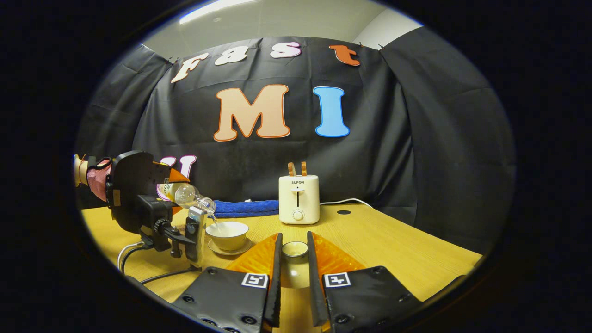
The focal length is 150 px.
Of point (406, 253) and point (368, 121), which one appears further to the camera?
point (368, 121)

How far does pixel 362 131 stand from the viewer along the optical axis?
0.651 meters

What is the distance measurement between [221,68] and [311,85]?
635 millimetres

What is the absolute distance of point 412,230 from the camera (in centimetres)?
27.2

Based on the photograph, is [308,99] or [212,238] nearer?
[212,238]

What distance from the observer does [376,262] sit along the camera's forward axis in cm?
18.5

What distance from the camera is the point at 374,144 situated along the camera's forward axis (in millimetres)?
639

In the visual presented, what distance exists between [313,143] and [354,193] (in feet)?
1.115

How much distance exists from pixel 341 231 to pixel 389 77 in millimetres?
1010

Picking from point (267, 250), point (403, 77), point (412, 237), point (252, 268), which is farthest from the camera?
point (403, 77)

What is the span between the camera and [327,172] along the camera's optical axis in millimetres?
682

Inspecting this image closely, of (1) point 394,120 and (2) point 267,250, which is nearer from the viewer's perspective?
(2) point 267,250

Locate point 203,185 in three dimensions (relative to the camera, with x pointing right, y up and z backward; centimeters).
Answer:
(-52.7, -9.5, -71.7)

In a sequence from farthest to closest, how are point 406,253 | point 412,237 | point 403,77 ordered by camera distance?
point 403,77 → point 412,237 → point 406,253

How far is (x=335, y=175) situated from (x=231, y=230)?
0.530 m

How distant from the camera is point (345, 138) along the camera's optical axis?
0.678 meters

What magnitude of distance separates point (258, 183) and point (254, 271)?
68.2 cm

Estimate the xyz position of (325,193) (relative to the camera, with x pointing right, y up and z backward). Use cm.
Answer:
(14.2, -12.7, -69.6)

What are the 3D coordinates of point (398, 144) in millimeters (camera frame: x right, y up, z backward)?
(505, 148, -599)

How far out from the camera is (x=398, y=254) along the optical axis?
18.9cm

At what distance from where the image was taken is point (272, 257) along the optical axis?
0.093 m

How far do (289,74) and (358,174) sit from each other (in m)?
0.728

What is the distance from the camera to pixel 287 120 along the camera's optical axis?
0.690 m
